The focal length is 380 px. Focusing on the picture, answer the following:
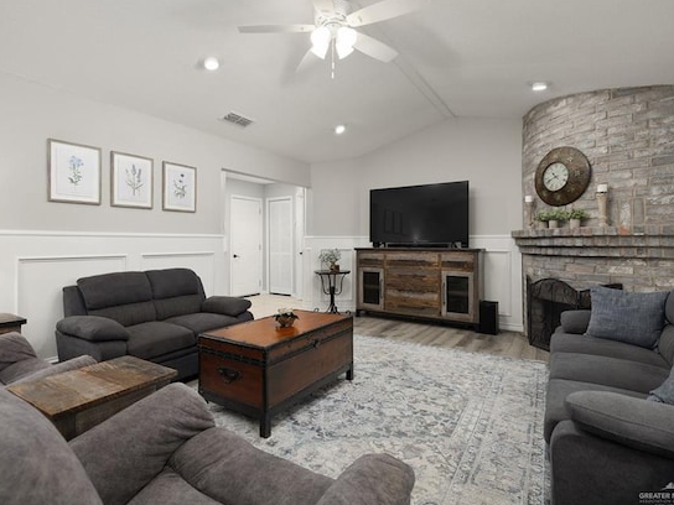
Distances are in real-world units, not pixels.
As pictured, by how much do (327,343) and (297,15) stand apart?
2571 millimetres

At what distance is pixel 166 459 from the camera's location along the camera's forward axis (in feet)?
3.97

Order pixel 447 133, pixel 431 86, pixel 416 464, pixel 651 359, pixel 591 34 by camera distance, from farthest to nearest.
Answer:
1. pixel 447 133
2. pixel 431 86
3. pixel 591 34
4. pixel 651 359
5. pixel 416 464

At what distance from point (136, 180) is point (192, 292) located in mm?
1302

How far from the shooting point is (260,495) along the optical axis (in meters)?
1.08

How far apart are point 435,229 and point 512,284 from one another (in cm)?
121

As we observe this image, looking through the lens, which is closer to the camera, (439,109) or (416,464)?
(416,464)

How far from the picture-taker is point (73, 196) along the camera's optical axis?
3.32 metres

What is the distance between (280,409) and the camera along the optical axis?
7.75 ft

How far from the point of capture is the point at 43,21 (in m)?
2.50

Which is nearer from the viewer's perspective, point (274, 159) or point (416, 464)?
point (416, 464)

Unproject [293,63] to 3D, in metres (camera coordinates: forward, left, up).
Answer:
(3.59, 0.42, 1.80)

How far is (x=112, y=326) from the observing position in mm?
2633

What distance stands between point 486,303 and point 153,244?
410cm

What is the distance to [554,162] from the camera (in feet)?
14.4

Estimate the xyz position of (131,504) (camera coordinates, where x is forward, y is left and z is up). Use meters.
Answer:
(1.04, 0.58, -0.71)

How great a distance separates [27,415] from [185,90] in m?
3.67

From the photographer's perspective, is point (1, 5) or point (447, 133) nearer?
point (1, 5)

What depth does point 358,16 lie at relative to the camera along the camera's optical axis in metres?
2.39

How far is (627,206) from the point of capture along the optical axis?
388 cm

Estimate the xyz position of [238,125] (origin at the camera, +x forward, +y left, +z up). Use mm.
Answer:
(4516, 1194, 1531)

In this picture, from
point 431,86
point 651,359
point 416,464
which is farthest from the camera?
point 431,86

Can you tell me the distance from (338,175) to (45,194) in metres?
4.26
